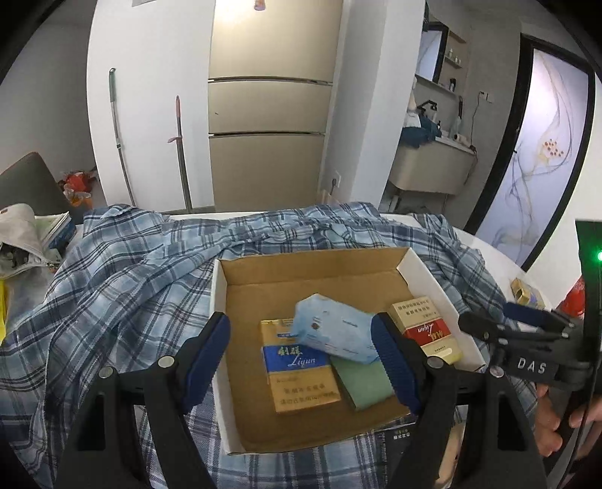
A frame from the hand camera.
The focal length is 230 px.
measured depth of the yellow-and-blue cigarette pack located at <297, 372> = 0.170 metres
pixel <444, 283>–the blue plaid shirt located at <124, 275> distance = 0.430 metres
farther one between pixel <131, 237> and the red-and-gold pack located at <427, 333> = pixel <131, 237>
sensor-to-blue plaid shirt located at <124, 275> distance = 0.219 metres
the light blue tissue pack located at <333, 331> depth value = 0.174 metres
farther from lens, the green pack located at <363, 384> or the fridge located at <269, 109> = the fridge
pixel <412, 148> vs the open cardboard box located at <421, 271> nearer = the open cardboard box located at <421, 271>
